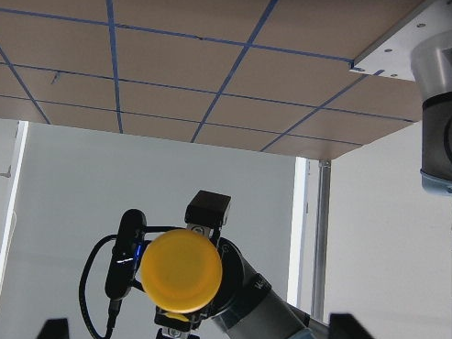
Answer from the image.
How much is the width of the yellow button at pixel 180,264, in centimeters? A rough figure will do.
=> 4 centimeters
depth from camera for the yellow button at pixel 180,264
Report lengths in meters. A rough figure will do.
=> 0.20 meters
